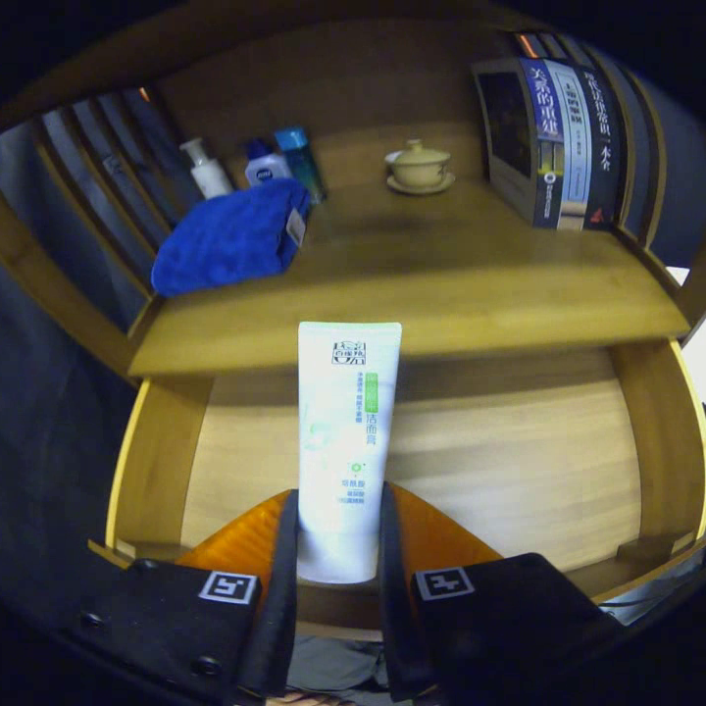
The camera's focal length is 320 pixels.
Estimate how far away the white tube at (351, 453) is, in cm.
12.6
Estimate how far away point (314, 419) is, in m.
0.120
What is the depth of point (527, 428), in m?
0.272
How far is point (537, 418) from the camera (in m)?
0.275
